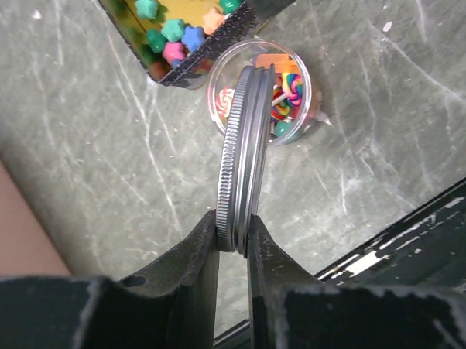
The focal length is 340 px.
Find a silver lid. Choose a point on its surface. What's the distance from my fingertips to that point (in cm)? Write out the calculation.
Where the fingertips would meet: at (236, 220), depth ~ 14.9 cm
Silver lid: at (247, 127), depth ~ 11.2 cm
Forward = object depth - fingertip depth = 11.2 - 14.9 = -3.7 cm
Right of the fingertips ~ 0.5 cm
Down from the fingertips ~ -3.6 cm
Distance = sqrt(forward**2 + right**2 + down**2) = sqrt((-3.7)**2 + 0.5**2 + (-3.6)**2) = 5.2 cm
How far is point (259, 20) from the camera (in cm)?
29.1
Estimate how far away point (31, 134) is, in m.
0.43
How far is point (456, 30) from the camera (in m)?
0.25
